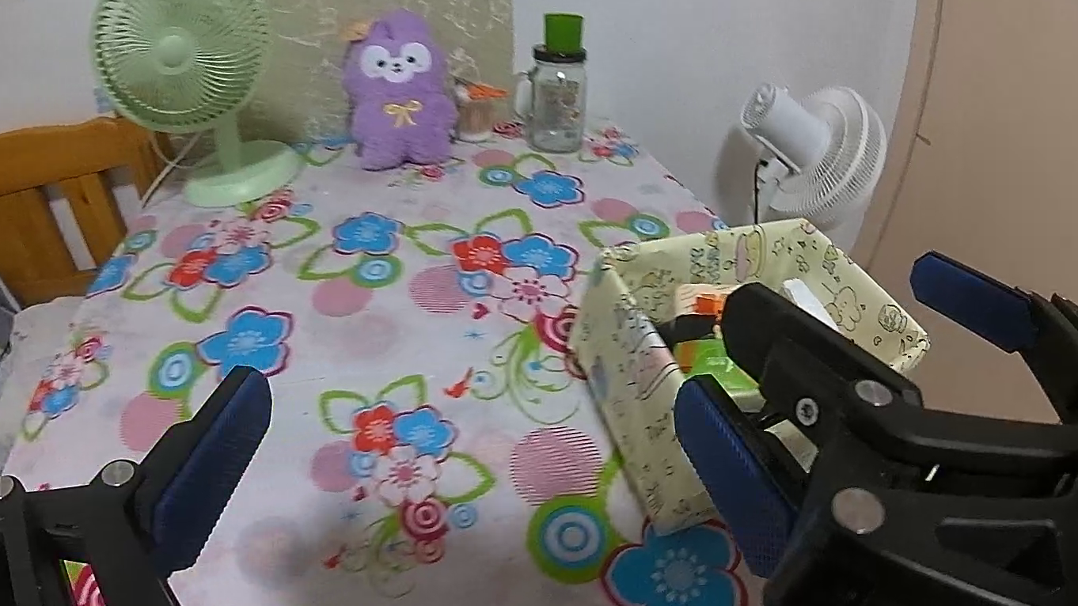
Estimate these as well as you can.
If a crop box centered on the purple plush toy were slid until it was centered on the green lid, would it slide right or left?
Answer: right
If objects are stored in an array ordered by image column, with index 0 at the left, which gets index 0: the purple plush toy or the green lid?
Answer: the purple plush toy
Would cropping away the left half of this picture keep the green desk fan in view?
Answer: no
